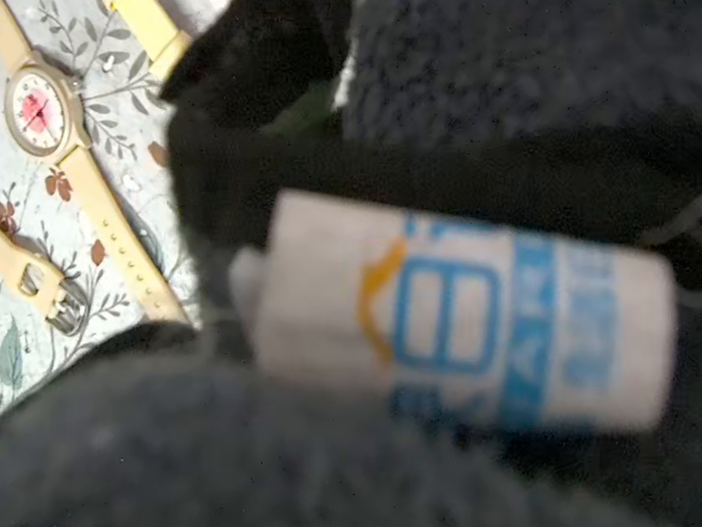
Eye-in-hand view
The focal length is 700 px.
1. Quick one: depth of the point at (47, 227), in millimeters?
Roughly 280 millimetres.
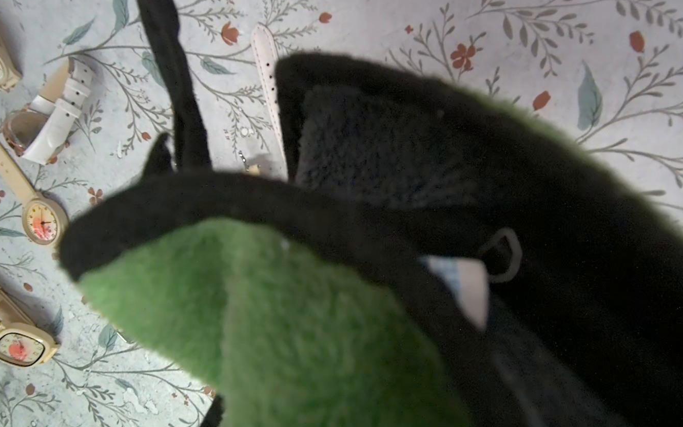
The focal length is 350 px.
2. Quick one: depth of the point at (43, 308), in millimeters?
Roughly 279 millimetres.
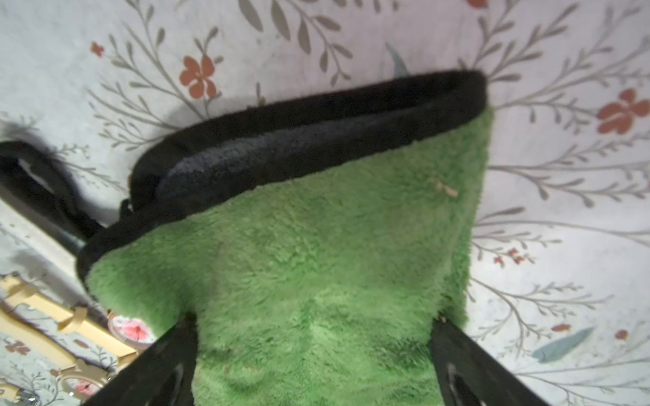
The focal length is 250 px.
3. Quick one: depth of the point at (46, 148), in millimeters?
Roughly 92 millimetres.
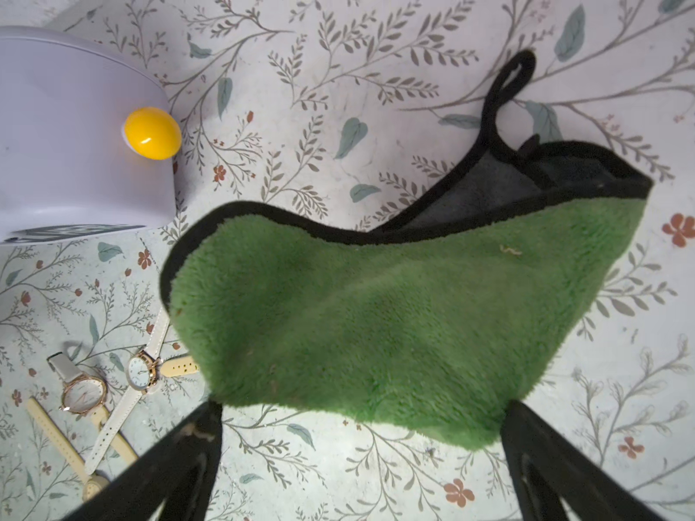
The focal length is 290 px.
4. Quick one: depth of the point at (655, 449), in millimeters?
Roughly 166 millimetres.
